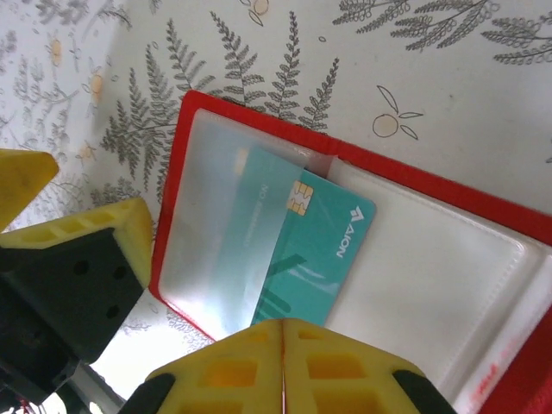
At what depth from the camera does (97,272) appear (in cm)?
12.9

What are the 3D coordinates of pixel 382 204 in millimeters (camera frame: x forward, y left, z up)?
(115, -35, 1)

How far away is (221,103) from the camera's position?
15.0cm

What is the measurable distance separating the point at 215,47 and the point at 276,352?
0.13 meters

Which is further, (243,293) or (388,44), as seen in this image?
(243,293)

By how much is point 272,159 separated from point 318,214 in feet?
0.10

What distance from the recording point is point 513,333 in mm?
99

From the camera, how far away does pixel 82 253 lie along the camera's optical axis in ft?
0.40

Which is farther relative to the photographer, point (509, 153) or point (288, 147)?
point (288, 147)

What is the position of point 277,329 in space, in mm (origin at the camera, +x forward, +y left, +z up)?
(82, 0, -30)

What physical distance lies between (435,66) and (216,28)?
0.10 meters

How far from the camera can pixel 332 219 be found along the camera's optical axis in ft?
0.41

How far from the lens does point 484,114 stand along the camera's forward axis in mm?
98

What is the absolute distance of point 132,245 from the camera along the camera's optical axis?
0.461ft

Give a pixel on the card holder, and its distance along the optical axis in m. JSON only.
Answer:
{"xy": [414, 179], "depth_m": 0.108}

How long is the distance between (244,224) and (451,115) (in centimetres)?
8.9

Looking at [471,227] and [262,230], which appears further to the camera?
[262,230]

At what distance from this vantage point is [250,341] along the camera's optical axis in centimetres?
7.6
